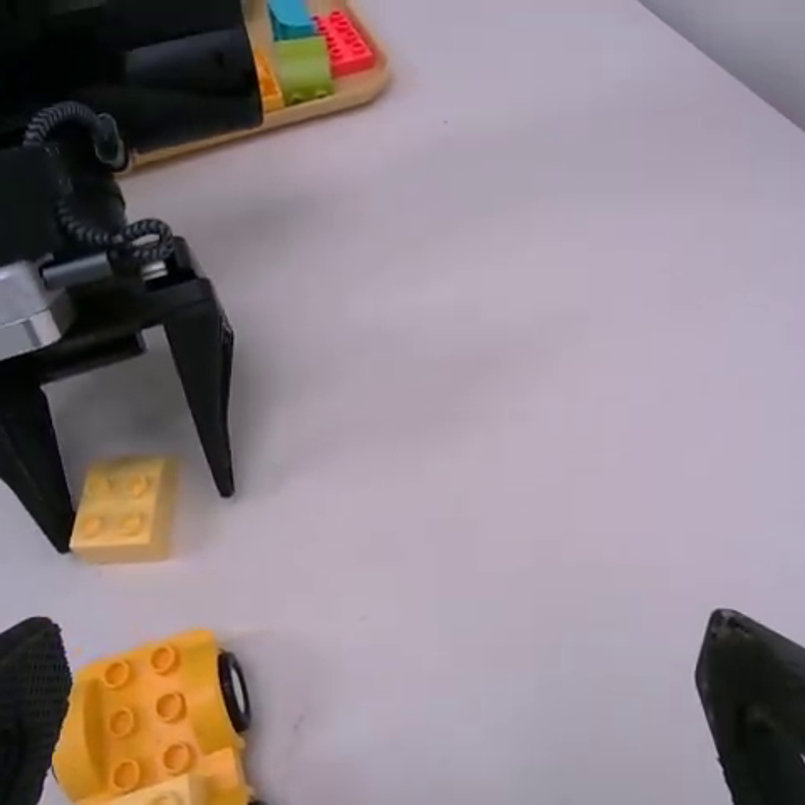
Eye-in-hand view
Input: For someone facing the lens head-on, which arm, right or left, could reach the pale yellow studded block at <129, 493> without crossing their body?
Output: Right.
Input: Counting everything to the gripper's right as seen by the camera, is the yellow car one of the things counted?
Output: No.
